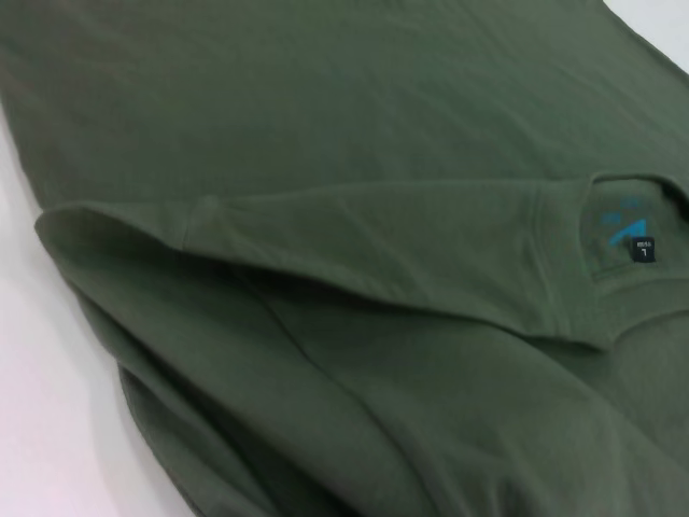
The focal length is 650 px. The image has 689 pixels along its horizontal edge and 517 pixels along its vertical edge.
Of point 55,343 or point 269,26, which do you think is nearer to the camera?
point 55,343

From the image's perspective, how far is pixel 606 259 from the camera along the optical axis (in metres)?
0.34

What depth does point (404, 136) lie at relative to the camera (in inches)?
13.84

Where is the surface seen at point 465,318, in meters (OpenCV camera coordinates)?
(0.054, 0.024, 0.275)

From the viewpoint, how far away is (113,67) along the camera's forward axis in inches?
12.14

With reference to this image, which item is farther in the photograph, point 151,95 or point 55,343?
point 151,95

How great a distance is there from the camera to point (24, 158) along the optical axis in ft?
0.84

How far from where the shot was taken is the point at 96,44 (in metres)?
0.32

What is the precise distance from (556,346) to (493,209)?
0.08 metres

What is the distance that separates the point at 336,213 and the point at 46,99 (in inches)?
5.19

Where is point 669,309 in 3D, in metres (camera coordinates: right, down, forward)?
(0.162, 0.023, 0.324)

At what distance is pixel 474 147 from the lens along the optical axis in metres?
0.37

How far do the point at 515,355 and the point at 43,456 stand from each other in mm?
176

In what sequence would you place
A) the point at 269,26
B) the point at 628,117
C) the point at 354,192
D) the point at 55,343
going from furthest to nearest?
the point at 628,117 → the point at 269,26 → the point at 354,192 → the point at 55,343

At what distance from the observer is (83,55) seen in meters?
0.31

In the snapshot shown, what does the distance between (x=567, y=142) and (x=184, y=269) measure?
0.26 m

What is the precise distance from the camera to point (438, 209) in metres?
0.32

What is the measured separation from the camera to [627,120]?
1.469 feet

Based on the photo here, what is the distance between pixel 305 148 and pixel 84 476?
0.18 m

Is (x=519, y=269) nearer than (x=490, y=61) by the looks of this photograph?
Yes

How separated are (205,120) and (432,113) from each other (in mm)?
136

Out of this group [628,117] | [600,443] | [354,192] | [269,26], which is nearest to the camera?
[600,443]

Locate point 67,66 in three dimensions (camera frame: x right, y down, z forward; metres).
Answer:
(-0.121, -0.088, 0.298)
